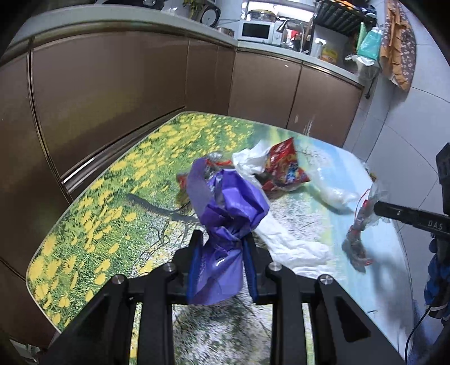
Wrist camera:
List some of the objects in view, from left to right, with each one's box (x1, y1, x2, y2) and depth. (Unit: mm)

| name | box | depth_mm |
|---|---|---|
| white tissue paper | [254, 211, 332, 279] | 153 |
| red snack bag | [259, 138, 310, 191] | 247 |
| clear plastic bag | [342, 181, 388, 272] | 190 |

